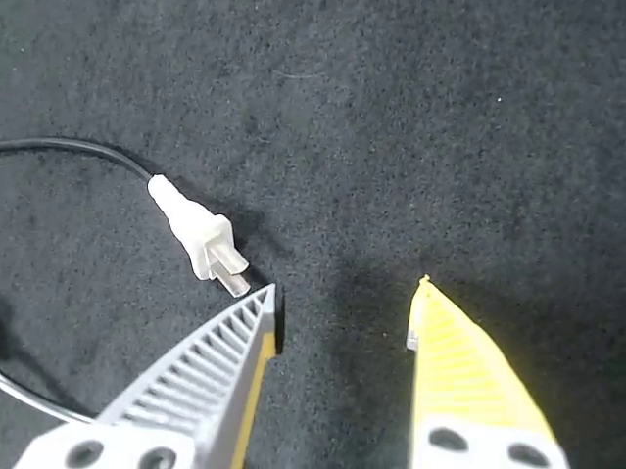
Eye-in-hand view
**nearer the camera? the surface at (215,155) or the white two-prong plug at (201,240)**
The white two-prong plug at (201,240).

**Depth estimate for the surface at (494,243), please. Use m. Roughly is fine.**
0.13 m.

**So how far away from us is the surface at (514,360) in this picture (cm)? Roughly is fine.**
12 cm.

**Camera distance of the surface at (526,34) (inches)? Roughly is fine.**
5 in.

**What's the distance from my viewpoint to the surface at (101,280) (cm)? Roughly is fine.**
17 cm.

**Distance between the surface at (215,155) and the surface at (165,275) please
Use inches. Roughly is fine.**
2 in.

